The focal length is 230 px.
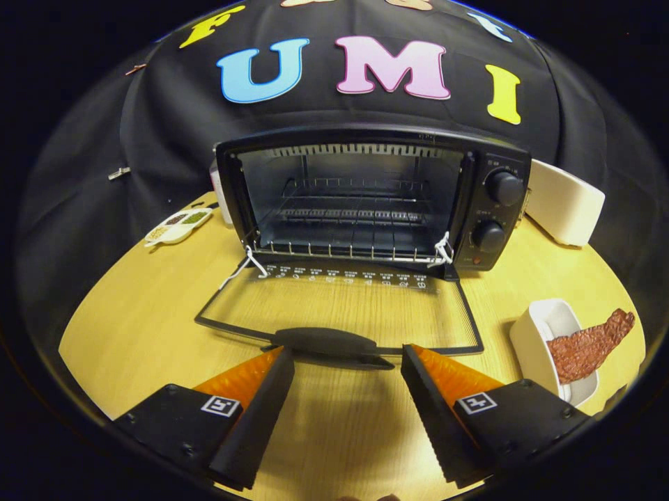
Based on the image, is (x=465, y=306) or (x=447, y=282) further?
(x=447, y=282)

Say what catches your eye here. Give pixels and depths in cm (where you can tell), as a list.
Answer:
- white dish [533, 346]
- wooden table [144, 306]
- wire rack [345, 237]
- small white tray [178, 225]: 42.0 cm
- black toaster oven [375, 198]: 40.2 cm

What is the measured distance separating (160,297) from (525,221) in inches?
29.44

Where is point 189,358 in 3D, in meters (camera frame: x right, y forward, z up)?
(-0.161, 0.185, -0.133)

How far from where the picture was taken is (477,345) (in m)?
0.179

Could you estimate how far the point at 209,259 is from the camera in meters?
0.333

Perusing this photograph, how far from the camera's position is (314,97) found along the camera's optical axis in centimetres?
54.2

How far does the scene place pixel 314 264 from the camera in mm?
306

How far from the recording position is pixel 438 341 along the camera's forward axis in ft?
0.638

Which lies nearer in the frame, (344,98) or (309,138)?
(309,138)

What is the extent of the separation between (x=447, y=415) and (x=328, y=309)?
0.625ft

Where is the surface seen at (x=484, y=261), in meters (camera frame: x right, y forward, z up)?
(0.184, 0.237, -0.013)

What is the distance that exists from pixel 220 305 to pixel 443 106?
2.649ft

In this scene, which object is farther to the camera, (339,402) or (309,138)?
(309,138)

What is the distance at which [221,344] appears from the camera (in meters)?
0.204

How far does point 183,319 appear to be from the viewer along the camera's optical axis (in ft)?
0.759

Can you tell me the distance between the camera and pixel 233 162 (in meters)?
0.218

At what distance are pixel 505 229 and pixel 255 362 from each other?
0.281 metres
